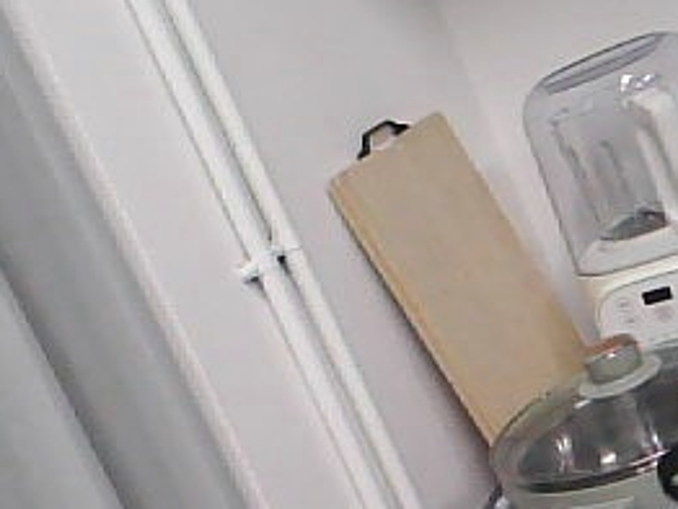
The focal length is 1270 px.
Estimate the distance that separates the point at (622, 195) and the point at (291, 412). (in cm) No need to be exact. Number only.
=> 46
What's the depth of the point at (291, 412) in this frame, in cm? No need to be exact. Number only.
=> 105
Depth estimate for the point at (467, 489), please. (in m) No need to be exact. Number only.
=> 1.24
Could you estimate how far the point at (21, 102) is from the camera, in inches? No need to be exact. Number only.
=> 35
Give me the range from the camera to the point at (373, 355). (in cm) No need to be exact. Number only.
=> 116
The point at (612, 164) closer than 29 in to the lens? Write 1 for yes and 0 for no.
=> 0
